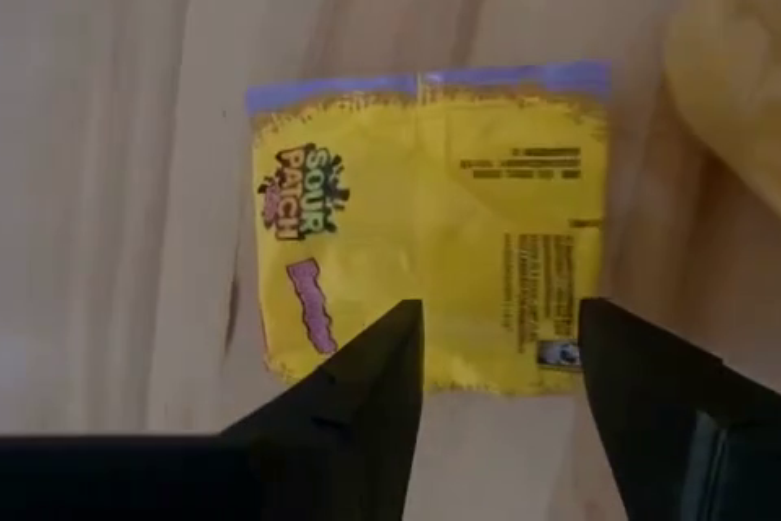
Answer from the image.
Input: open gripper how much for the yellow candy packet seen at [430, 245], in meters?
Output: 0.078 meters.
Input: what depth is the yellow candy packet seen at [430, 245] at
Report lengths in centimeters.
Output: 11.5 centimeters.
